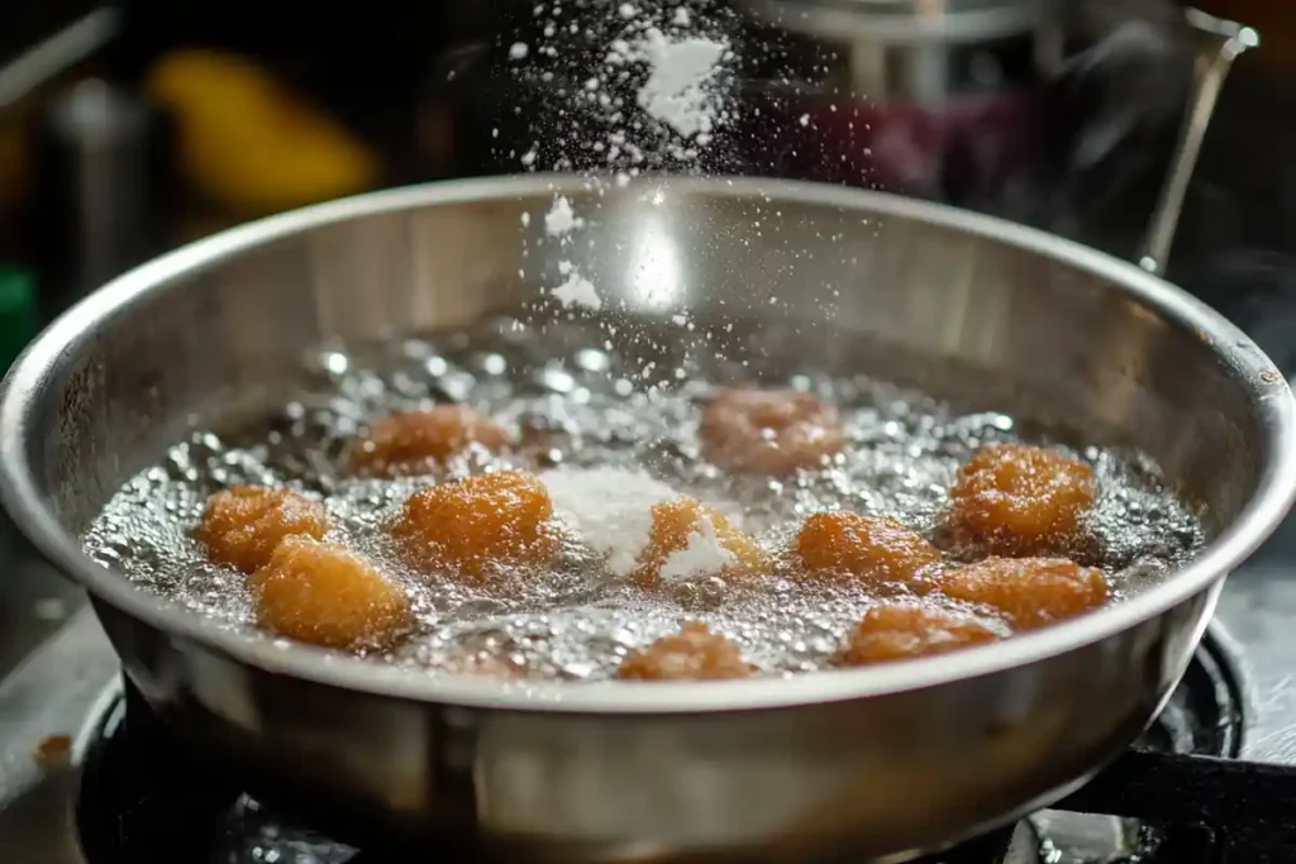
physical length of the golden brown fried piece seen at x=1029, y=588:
0.04 m.
